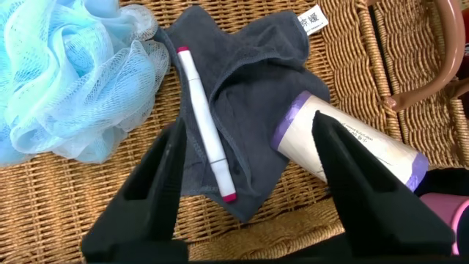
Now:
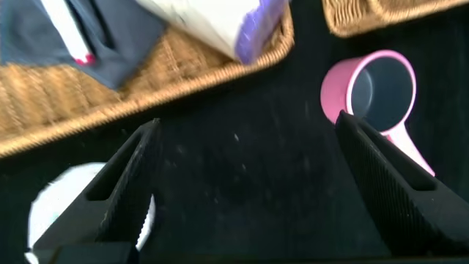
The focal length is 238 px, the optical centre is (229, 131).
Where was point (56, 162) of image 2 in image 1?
out of view
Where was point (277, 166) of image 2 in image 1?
out of view
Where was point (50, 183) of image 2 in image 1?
out of view
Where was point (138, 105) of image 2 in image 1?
[287, 252]
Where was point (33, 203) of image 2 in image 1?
out of view
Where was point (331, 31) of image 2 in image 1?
hidden
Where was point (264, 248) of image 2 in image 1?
out of view
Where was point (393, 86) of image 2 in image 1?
out of view
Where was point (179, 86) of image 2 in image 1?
[322, 233]
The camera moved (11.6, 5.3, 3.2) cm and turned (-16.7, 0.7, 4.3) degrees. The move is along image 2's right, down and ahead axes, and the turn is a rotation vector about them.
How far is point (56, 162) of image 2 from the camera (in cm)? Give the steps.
In image 1: out of view, so can't triangulate
Estimated depth ≈ 22.6 cm
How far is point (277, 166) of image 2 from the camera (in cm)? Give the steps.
In image 1: out of view, so can't triangulate
Estimated depth ≈ 28.3 cm
